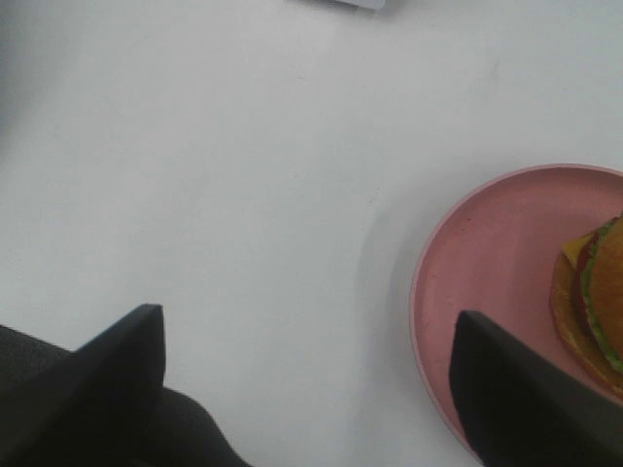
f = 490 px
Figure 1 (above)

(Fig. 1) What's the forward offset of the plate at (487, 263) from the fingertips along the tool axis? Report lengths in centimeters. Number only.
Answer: 17.7
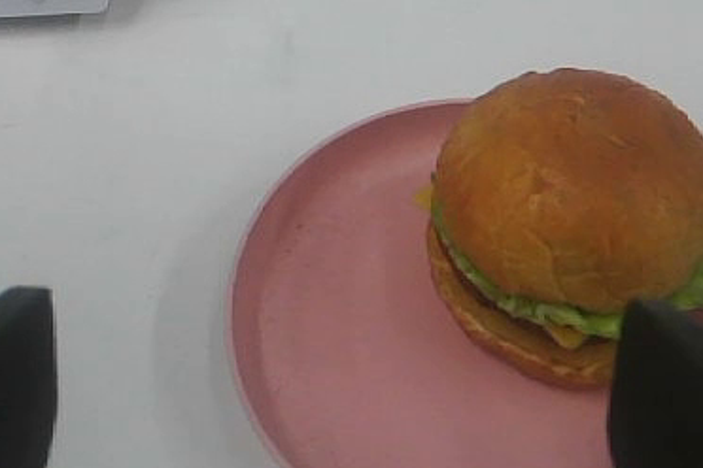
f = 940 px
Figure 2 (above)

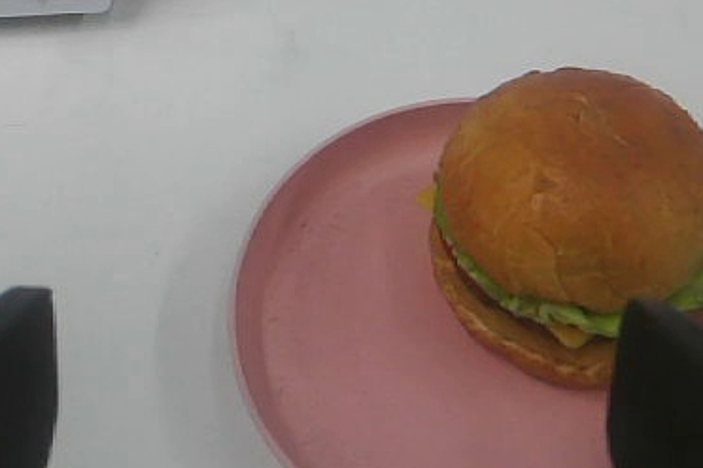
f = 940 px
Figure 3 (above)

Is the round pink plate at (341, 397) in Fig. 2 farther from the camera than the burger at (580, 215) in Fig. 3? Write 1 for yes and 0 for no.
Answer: 1
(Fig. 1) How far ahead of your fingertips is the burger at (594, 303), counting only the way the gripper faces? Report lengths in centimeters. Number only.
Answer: 11.8
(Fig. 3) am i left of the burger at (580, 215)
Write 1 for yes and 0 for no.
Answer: 1
